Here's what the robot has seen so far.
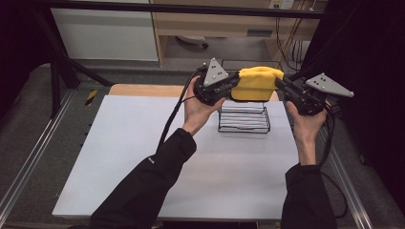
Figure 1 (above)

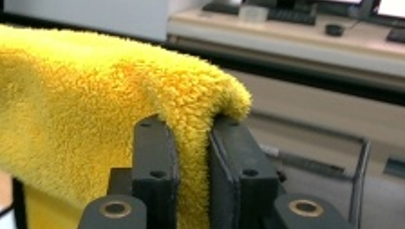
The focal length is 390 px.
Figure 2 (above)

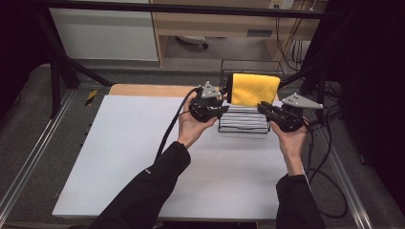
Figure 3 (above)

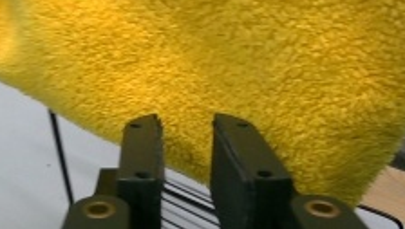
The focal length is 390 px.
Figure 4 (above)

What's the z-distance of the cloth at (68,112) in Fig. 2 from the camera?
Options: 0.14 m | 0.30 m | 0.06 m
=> 0.14 m
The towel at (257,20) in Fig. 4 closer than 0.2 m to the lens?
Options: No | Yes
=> Yes
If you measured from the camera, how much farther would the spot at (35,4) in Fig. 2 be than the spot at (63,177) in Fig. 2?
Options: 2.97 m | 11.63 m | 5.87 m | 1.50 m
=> 1.50 m
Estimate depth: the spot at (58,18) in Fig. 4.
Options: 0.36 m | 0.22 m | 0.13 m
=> 0.13 m
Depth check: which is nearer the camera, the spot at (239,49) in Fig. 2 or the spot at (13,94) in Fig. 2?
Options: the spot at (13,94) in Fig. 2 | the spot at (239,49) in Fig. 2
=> the spot at (13,94) in Fig. 2
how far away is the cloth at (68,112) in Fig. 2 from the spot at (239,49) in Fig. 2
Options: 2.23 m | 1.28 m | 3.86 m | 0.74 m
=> 1.28 m
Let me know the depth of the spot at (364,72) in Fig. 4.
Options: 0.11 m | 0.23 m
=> 0.11 m
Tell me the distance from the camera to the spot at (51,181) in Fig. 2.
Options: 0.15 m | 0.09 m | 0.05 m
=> 0.15 m
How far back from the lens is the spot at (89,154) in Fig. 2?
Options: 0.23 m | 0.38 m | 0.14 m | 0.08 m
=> 0.14 m
